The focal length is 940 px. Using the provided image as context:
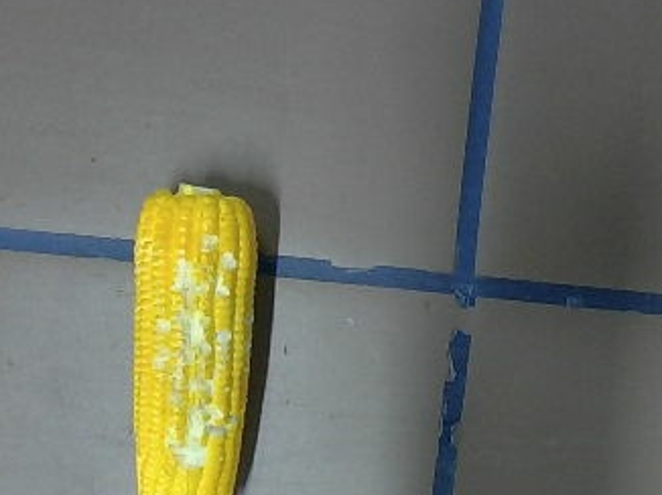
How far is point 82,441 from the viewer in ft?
1.497

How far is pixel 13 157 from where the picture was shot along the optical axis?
17.60 inches

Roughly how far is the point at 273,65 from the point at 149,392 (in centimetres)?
15.5

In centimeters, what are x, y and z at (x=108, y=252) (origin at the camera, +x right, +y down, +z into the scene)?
(-10.2, 0.3, 44.8)

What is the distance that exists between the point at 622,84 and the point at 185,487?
26.5 cm

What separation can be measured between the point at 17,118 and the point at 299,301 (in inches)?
5.89

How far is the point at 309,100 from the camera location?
1.429ft

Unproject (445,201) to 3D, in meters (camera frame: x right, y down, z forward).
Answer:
(0.053, -0.021, 0.434)

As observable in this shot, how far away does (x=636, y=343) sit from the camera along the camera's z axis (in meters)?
0.433

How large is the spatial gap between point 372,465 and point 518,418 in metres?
0.074

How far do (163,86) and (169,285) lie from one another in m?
0.097

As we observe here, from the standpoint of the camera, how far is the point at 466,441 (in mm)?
442

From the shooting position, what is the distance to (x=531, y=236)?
0.432 metres

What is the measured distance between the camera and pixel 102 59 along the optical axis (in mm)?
440

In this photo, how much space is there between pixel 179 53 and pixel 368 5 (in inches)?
3.42

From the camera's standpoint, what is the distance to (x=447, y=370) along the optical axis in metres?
0.440

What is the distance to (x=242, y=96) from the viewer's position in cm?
43.7

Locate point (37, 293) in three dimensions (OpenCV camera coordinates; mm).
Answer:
(-135, 22, 452)
